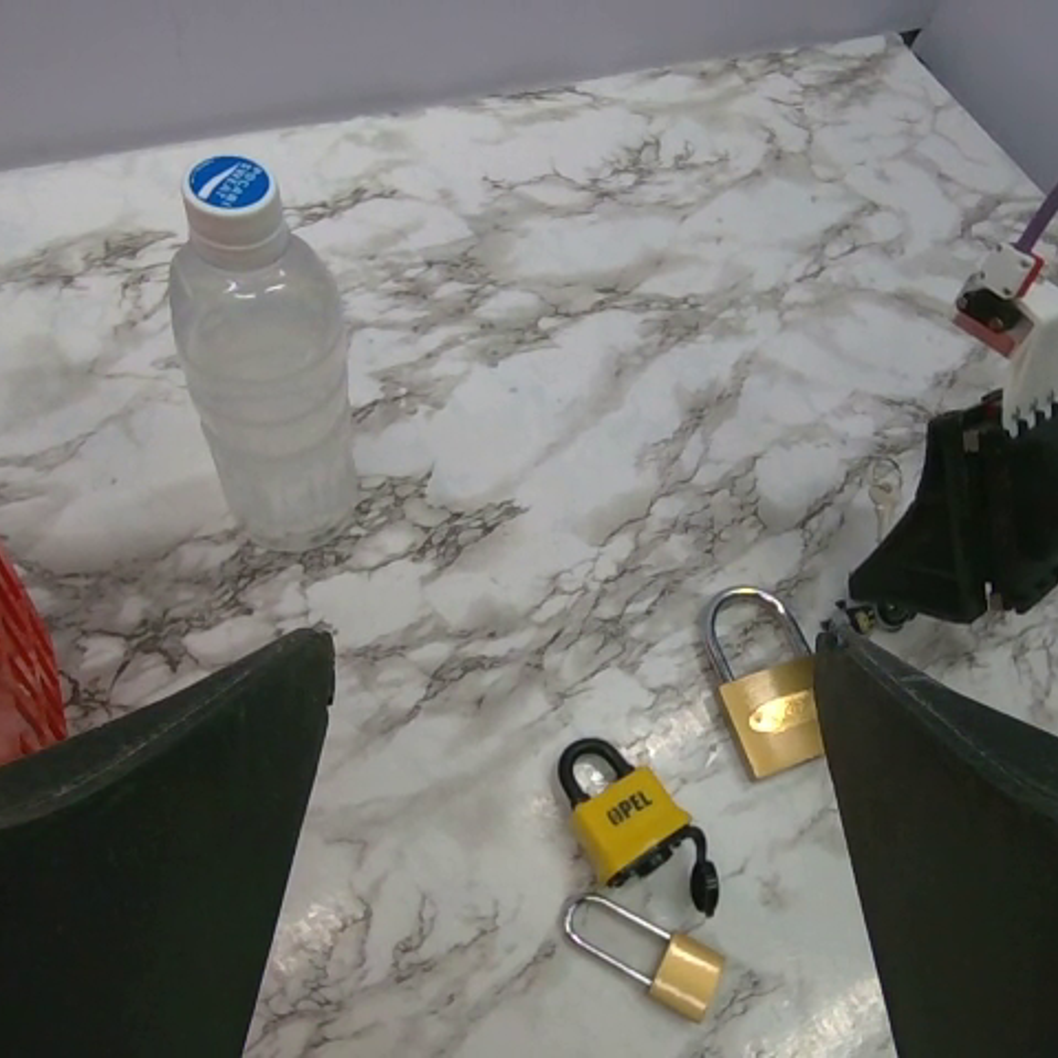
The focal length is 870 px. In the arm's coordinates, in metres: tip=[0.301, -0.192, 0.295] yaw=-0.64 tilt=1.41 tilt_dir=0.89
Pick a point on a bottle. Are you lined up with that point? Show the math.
Bottle: at (254, 298)
Spot straight below the gripper: (456, 891)
Error right in the image ≈ -0.097 m
Error up in the image ≈ 0.167 m
Image right, in the arm's axes = (cos(yaw), sin(yaw)) = (cos(-0.64), sin(-0.64)) = (0.802, -0.597)
Image up, in the arm's axes = (-sin(yaw), cos(yaw)) = (0.597, 0.802)
Move = error right · image right + error up · image up = -0.097 · (0.802, -0.597) + 0.167 · (0.597, 0.802) = (0.022, 0.192) m
New position = tip + move = (0.301, -0.192) + (0.022, 0.192) = (0.323, 0.000) m
Distance to move = √(0.022² + 0.192²) = 0.193 m
Lined up (within 0.02 m)? 0.193 ≥ 0.02, so no
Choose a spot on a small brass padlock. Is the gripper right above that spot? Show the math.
Small brass padlock: at (631, 825)
Spot straight below the gripper: (456, 891)
Error right in the image ≈ 0.073 m
Error up in the image ≈ 0.026 m
Image right, in the arm's axes = (cos(yaw), sin(yaw)) = (cos(-0.64), sin(-0.64)) = (0.802, -0.597)
Image up, in the arm's axes = (-sin(yaw), cos(yaw)) = (0.597, 0.802)
Move = error right · image right + error up · image up = 0.073 · (0.802, -0.597) + 0.026 · (0.597, 0.802) = (0.074, -0.023) m
New position = tip + move = (0.301, -0.192) + (0.074, -0.023) = (0.375, -0.215) m
Distance to move = √(0.074² + (-0.023)²) = 0.077 m
Lined up (within 0.02 m)? 0.077 ≥ 0.02, so no
